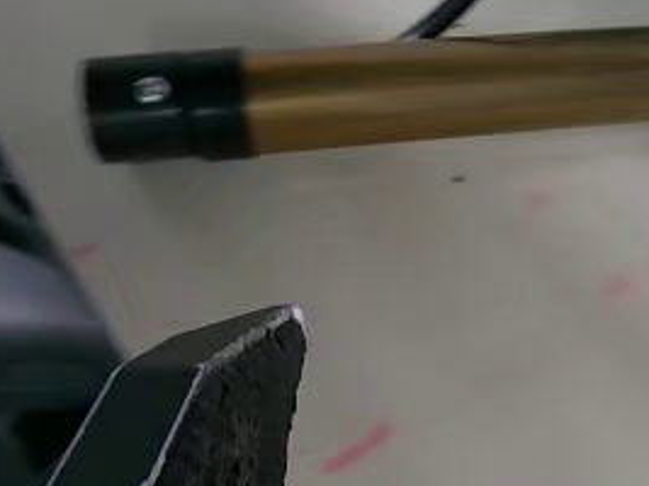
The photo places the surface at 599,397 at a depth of 25.0 centimeters.
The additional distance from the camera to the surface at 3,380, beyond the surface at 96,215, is 22.8 centimeters.
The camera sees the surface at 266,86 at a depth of 25.7 centimeters.
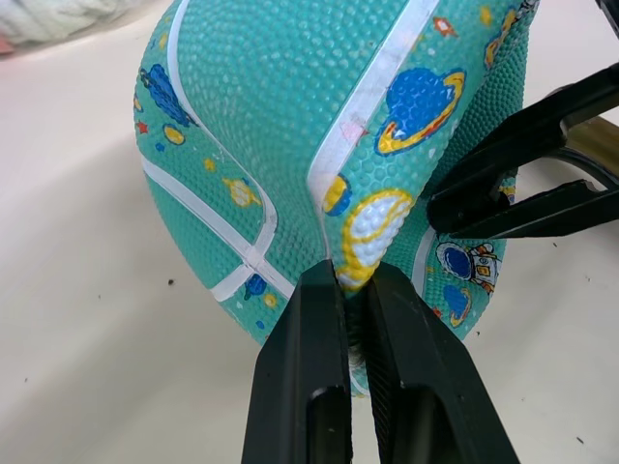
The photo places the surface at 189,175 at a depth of 12.9 centimeters.
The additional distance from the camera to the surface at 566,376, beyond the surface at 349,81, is 10.6 centimeters.
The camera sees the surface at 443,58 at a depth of 7.4 centimeters.
